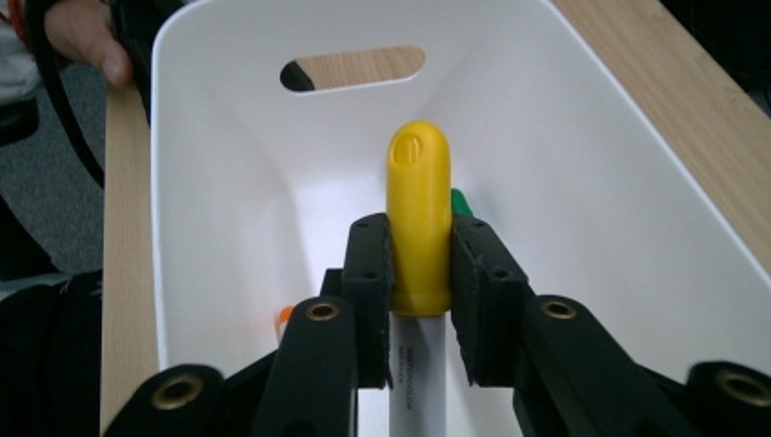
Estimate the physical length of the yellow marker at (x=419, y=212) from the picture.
It's about 5.1 cm long.
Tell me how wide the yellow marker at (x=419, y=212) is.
About 1.5 cm.
